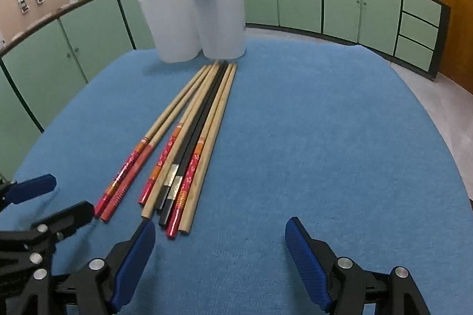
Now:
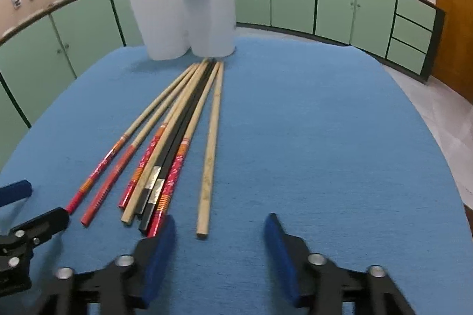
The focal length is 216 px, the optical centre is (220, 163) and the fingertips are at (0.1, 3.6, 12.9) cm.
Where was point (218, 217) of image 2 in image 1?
[234, 212]
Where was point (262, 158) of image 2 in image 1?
[276, 156]
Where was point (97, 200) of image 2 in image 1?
[116, 197]
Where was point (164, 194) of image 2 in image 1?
[183, 190]
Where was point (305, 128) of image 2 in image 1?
[317, 128]
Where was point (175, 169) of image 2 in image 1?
[192, 167]
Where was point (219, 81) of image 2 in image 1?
[232, 83]
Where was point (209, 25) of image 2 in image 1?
[220, 28]
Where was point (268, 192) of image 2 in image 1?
[283, 188]
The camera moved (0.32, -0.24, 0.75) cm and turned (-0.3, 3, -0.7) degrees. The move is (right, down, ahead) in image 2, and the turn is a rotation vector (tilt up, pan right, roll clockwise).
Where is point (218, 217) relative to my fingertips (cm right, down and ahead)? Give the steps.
Same point in image 1: (234, 212)
Lens distortion: small
Without the rotation = (234, 212) rotated by (0.3, -3, 0.7) degrees = (222, 211)
Disparity in y = 211 - 217 = -6 px, too small to triangulate
Estimated depth ~ 13.1 cm
Right of the camera = (x - centre x) * depth / focal length = (218 - 220) * 13.1 / 216 = -0.1 cm
Down from the camera = (y - centre y) * depth / focal length = (217 - 163) * 13.1 / 216 = 3.3 cm
Offset = (right, down, depth) - fingertips = (-0.1, 3.3, 13.1) - (0.1, 3.6, 12.9) = (-0.2, -0.3, 0.2) cm
Is that point where the fingertips would close? yes
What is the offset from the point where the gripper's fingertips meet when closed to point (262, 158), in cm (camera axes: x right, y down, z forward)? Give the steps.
Same point in image 1: (276, 156)
Lens distortion: small
Without the rotation = (276, 156) rotated by (0.3, -3, 0.7) degrees = (264, 156)
Disparity in x = 264 - 262 = 2 px, too small to triangulate
Estimated depth ~ 15.8 cm
Right of the camera = (x - centre x) * depth / focal length = (262 - 220) * 15.8 / 216 = 3.1 cm
Down from the camera = (y - centre y) * depth / focal length = (158 - 163) * 15.8 / 216 = -0.4 cm
Offset = (right, down, depth) - fingertips = (3.1, -0.4, 15.8) - (0.1, 3.6, 12.9) = (3.0, -4.0, 2.9) cm
Is that point where the fingertips would close? no
